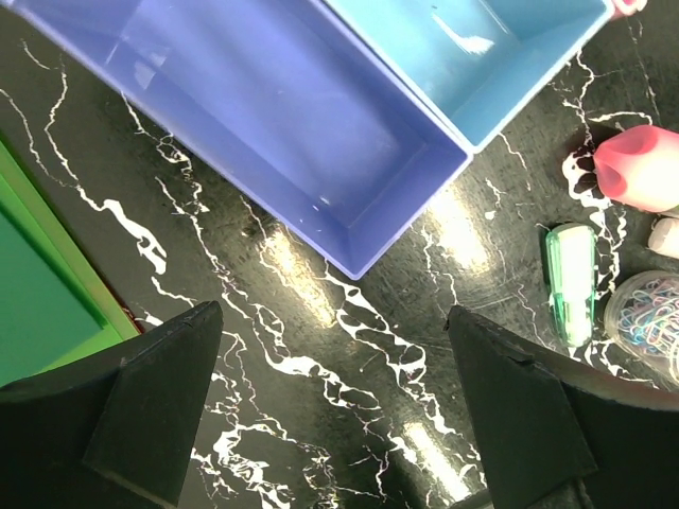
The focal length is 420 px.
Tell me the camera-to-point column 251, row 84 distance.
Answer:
About 22.1 cm.
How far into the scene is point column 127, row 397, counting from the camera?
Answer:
Maybe 8.3 cm.
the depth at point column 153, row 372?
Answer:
The depth is 9.4 cm.
